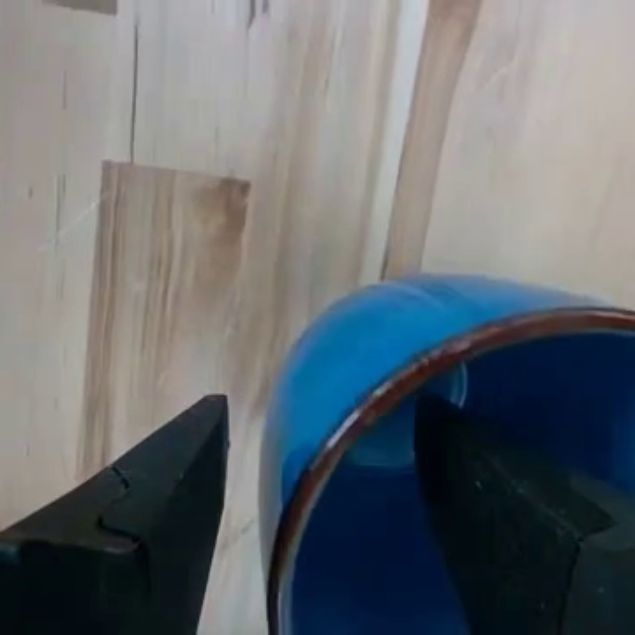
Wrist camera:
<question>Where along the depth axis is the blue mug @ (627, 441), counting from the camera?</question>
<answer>0.117 m</answer>
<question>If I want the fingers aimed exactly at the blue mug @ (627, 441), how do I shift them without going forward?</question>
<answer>0.062 m to the right, 0.008 m down</answer>
